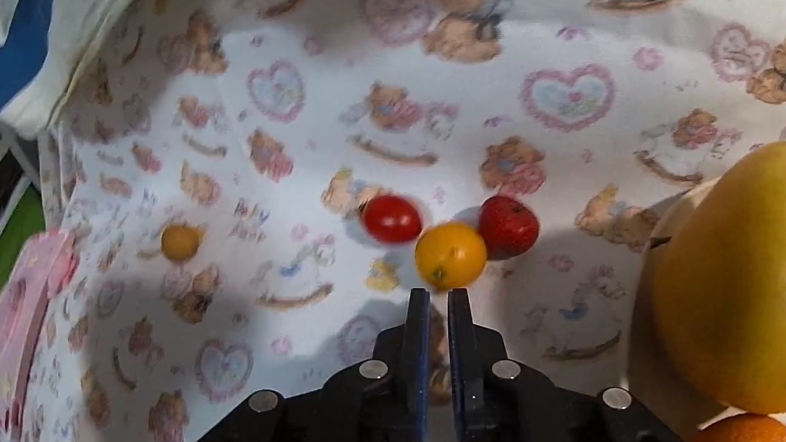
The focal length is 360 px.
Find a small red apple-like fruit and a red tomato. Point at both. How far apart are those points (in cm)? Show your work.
Small red apple-like fruit: pixel (509, 225), depth ≈ 14.1 cm
Red tomato: pixel (392, 218), depth ≈ 15.8 cm
Gap across the image ≈ 4.9 cm
Depth gap = 15.8 - 14.1 = 1.7 cm
Total distance = √(gap across the image² + depth gap²) = √(4.9² + 1.7²) = 5.2 cm
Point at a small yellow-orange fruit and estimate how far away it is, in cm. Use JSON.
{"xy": [451, 255], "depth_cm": 12.9}
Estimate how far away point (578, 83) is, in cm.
12.0
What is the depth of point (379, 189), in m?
0.181
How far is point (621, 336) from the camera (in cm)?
12.2
